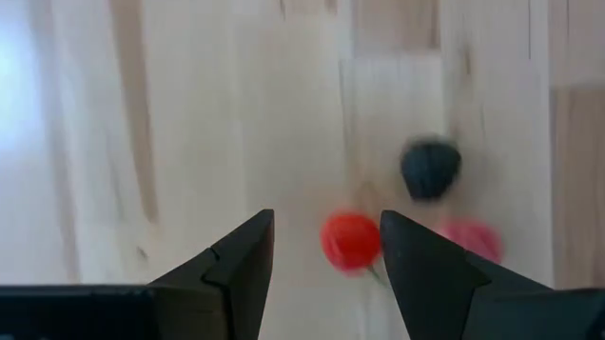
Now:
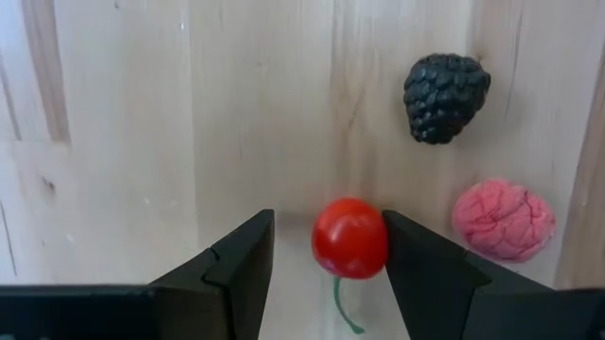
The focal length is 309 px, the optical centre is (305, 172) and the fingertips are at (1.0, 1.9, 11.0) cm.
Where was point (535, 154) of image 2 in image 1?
[513, 201]
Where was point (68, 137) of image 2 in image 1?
[157, 216]
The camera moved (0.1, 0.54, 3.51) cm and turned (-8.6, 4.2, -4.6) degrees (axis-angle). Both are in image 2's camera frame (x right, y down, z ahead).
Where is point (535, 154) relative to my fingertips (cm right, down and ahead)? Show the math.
In image 1: (513, 201)
Lens distortion: small
Corrected for the turn = (513, 201) rotated by (8.6, -4.2, 4.6) degrees = (479, 169)
Shift in x = 479 - 535 = -56 px
Pixels from centre = 479 - 305 = 174 px
Depth = (focal length * move right - pixels from centre * move ahead) / shift = (309 * 0.1 - 174 * 3.51) / (-56) = (30.9 - 610.74) / (-56) = -579.84 / (-56) = 10.4 cm
Right of the camera = (x - centre x) * depth / focal length = (535 - 305) * 10.4 / 309 = 7.7 cm
Down from the camera = (y - centre y) * depth / focal length = (154 - 172) * 10.4 / 309 = -0.6 cm
From the fingertips = (right, down, depth) - fingertips = (7.7, -0.6, 10.4) - (1.0, 1.9, 11.0) = (6.7, -2.5, -0.6) cm
Between the fingers? no
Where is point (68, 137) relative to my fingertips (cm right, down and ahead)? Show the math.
In image 1: (157, 216)
Lens distortion: small
Corrected for the turn = (157, 216) rotated by (8.6, -4.2, 4.6) degrees = (128, 157)
Shift in x = 128 - 68 = 60 px
Pixels from centre = 128 - 305 = -177 px
Depth = (focal length * move right - pixels from centre * move ahead) / shift = (309 * 0.1 - (-177) * 3.51) / 60 = (30.9 - (-621.27)) / 60 = 652.17 / 60 = 10.9 cm
Right of the camera = (x - centre x) * depth / focal length = (68 - 305) * 10.9 / 309 = -8.4 cm
Down from the camera = (y - centre y) * depth / focal length = (137 - 172) * 10.9 / 309 = -1.2 cm
From the fingertips = (right, down, depth) - fingertips = (-8.4, -1.2, 10.9) - (1.0, 1.9, 11.0) = (-9.4, -3.1, -0.1) cm
Between the fingers? no
